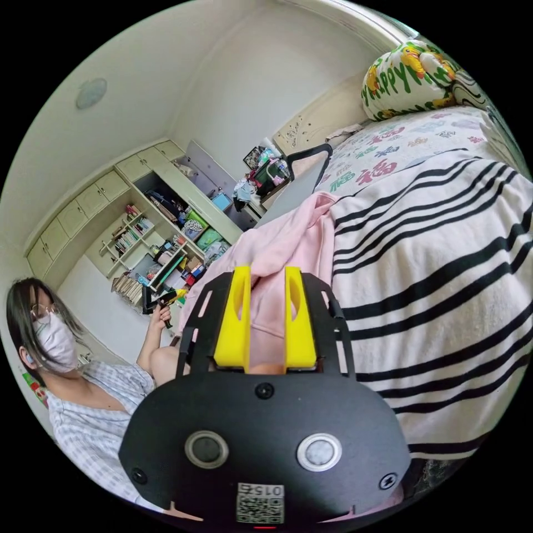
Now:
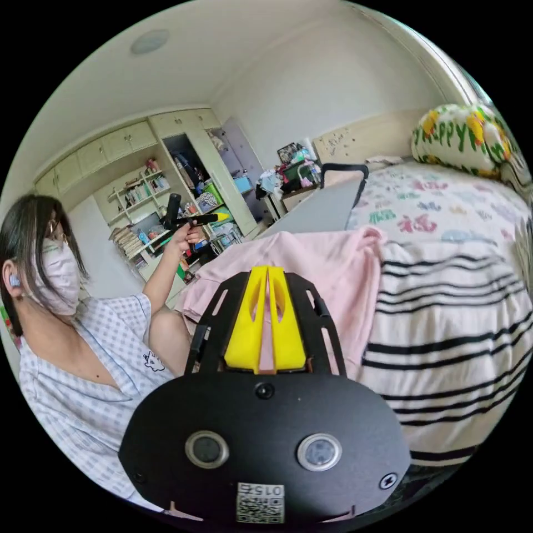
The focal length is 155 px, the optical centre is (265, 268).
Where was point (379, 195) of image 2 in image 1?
[340, 163]
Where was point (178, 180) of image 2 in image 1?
[160, 217]
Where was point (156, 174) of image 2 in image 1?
[138, 217]
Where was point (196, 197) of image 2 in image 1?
[181, 228]
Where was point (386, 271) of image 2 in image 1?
[341, 230]
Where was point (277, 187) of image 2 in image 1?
[253, 194]
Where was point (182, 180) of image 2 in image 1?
[163, 216]
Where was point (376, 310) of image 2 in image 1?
[333, 273]
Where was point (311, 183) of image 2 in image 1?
[283, 179]
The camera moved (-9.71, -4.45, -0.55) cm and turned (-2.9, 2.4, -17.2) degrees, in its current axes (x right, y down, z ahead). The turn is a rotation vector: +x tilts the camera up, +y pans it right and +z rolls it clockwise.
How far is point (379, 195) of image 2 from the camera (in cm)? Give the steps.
Same point in image 1: (340, 163)
Lens distortion: too large to triangulate
Estimated depth ~ 61.6 cm
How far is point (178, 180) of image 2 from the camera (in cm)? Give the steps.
Same point in image 1: (160, 217)
Lens distortion: too large to triangulate
Estimated depth ~ 205.5 cm
